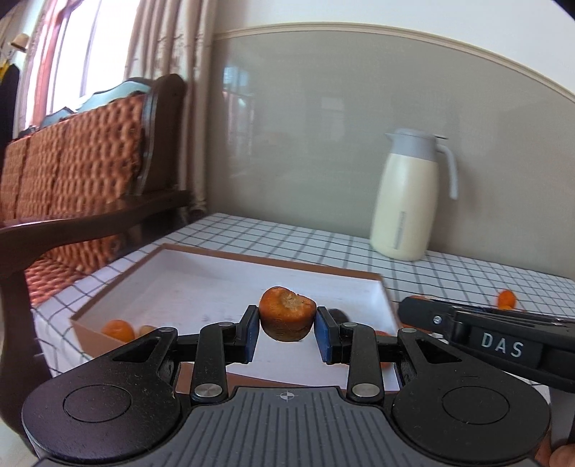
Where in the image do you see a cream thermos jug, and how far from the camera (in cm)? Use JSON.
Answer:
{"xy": [407, 195], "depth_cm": 48.8}

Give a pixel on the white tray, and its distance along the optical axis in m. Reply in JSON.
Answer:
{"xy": [187, 284], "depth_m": 0.371}

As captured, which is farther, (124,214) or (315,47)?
(315,47)

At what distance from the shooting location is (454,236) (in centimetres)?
60.3

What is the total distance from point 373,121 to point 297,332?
0.609 meters

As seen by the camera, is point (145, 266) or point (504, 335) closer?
point (504, 335)

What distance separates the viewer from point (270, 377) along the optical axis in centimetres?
23.5

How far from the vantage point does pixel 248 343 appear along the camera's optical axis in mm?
104

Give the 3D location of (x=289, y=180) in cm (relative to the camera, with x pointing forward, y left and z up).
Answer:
(69.7, -0.7, 17.9)

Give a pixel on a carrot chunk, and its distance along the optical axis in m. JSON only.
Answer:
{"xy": [287, 317], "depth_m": 0.136}

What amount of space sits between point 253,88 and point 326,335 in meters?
0.721

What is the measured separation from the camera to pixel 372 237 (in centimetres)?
57.8

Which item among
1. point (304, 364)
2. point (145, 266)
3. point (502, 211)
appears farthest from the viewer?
point (502, 211)

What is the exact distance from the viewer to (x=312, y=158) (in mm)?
662

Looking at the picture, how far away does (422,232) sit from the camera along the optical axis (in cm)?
51.1

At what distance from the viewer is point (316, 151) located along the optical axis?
653mm

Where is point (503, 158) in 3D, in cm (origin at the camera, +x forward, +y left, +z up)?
(49.9, -55.9, 23.1)

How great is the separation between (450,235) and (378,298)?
410 mm

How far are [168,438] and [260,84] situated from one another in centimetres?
76.7

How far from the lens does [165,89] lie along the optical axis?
56.3cm
